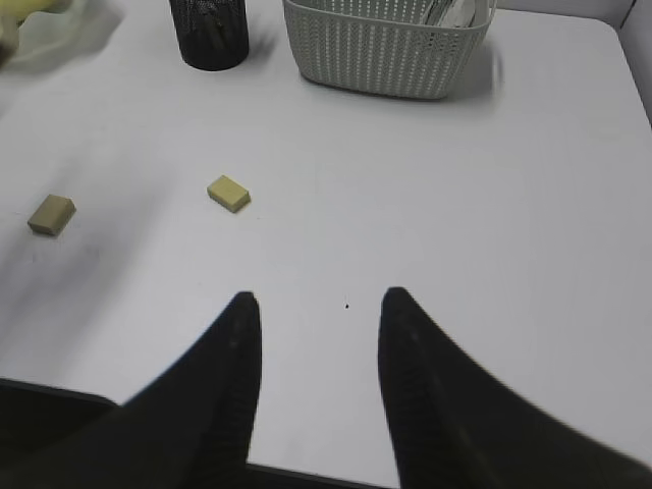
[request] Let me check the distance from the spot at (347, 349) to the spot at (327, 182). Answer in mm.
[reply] Between the spot at (347, 349) and the spot at (327, 182), the distance is 155 millimeters.
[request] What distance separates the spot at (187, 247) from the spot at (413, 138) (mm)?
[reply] The segment joining the spot at (187, 247) and the spot at (413, 138) has a length of 230 millimeters.
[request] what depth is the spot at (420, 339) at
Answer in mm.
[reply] Looking through the camera, the spot at (420, 339) is about 93 millimeters away.
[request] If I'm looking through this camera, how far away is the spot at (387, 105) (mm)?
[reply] The distance from the camera to the spot at (387, 105) is 503 millimeters.
